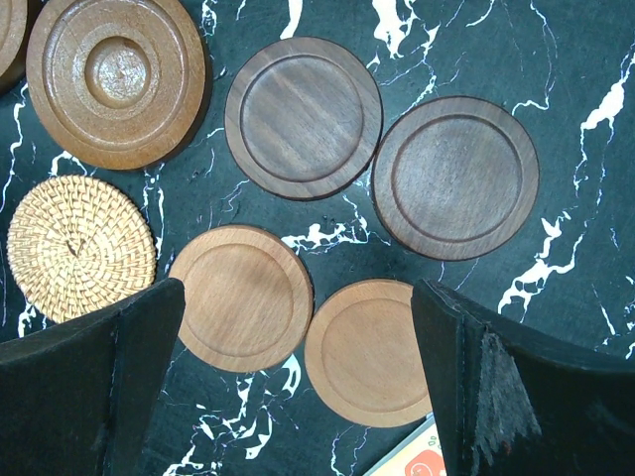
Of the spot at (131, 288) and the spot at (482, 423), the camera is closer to the spot at (482, 423).
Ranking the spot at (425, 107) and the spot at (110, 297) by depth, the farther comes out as the spot at (110, 297).
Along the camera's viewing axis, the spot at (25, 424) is 6.6cm out.
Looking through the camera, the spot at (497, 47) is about 20.9cm away.
